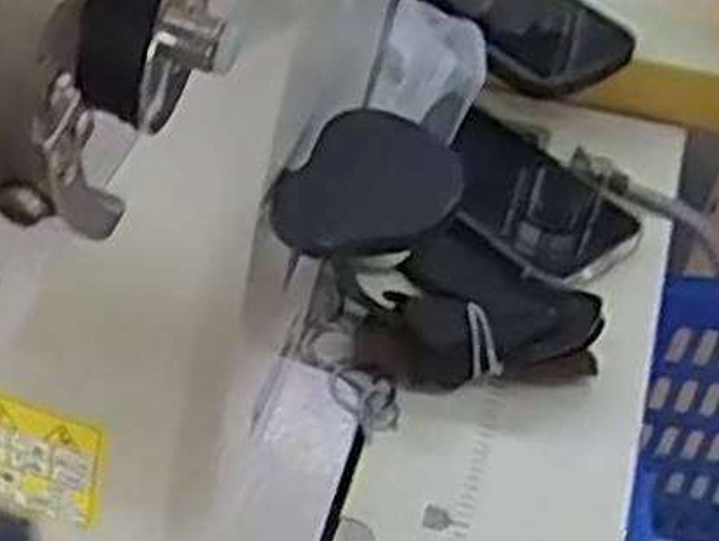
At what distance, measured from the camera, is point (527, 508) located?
53.1 centimetres

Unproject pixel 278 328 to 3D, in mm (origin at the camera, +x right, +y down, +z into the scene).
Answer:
(-35, 25, 546)

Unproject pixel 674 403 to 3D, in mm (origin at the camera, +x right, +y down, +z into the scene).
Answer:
(231, 98, 947)

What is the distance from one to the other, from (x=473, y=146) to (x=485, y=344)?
0.659 feet

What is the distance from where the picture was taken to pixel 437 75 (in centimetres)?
58.2

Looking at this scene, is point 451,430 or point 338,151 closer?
point 338,151

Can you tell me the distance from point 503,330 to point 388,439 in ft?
0.237

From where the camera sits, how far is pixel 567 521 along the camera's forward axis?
1.734 feet

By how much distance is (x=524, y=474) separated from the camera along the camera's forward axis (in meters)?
0.544

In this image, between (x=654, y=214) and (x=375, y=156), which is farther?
(x=654, y=214)

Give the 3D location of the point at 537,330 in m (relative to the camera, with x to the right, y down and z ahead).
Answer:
(0.079, 0.027, 0.571)

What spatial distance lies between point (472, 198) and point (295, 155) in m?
0.420

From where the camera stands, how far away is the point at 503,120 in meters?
0.715

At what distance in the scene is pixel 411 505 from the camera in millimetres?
524

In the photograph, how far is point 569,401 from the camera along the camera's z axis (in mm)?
569

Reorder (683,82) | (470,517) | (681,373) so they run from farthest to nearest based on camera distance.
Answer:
(681,373) → (683,82) → (470,517)

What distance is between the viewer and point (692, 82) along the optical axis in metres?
0.702

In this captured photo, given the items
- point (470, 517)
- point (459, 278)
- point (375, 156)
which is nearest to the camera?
point (375, 156)

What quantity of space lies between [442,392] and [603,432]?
72mm

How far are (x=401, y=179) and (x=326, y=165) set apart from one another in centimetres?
2.1

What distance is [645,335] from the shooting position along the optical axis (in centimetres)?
59.2

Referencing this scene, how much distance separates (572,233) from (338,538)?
45.4cm

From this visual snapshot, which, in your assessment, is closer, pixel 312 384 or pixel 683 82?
pixel 312 384
